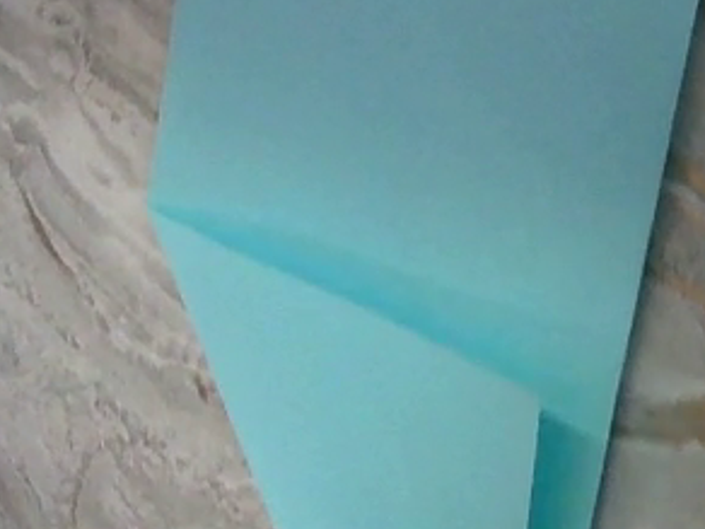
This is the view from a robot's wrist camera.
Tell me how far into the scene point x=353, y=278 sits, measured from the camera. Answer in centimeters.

14.4 cm.

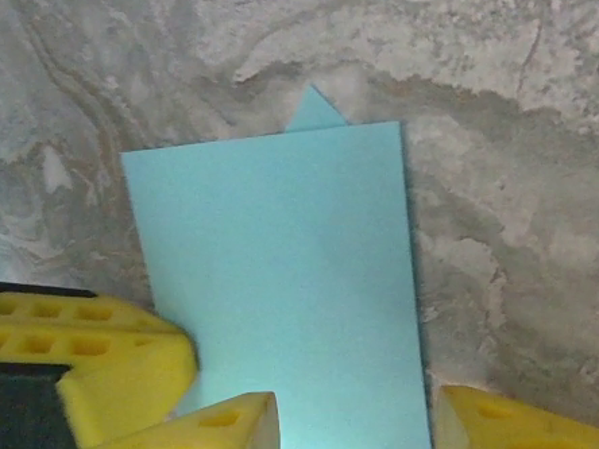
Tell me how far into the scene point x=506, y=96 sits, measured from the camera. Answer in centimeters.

8.3 cm.

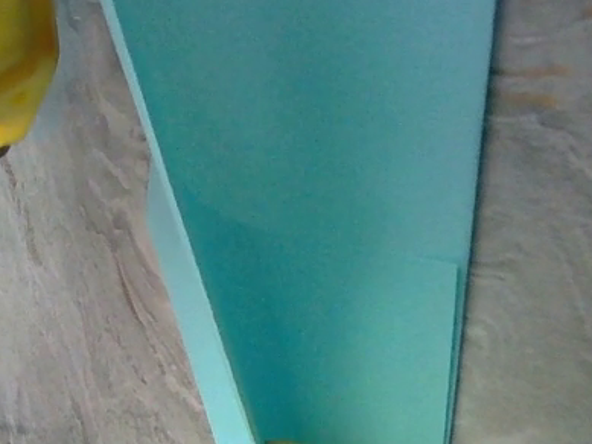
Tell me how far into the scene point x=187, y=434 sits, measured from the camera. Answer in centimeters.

13.3 cm.

